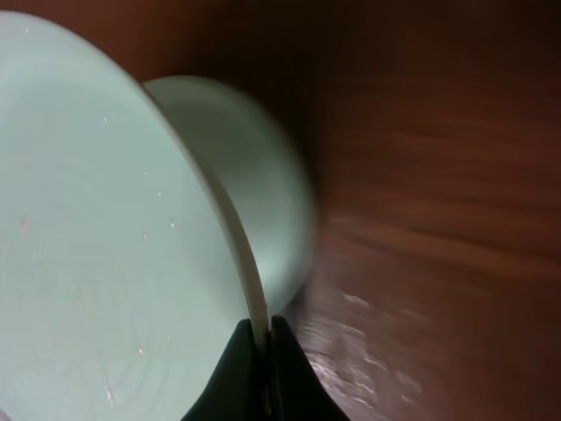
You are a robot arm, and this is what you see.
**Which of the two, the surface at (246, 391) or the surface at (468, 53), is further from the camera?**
The surface at (468, 53).

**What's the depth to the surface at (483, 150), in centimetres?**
26.1 cm.

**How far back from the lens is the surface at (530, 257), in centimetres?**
26.0 cm.

